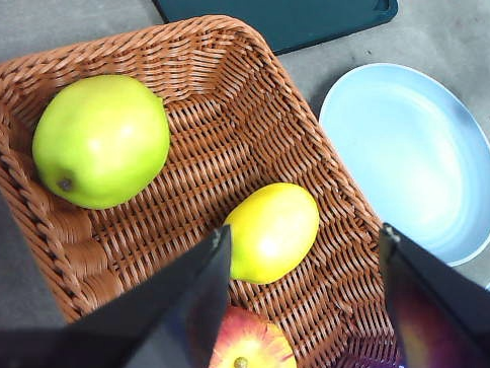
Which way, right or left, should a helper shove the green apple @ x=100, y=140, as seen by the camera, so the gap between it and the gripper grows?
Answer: left
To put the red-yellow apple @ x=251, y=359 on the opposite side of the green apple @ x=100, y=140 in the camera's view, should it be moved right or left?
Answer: left
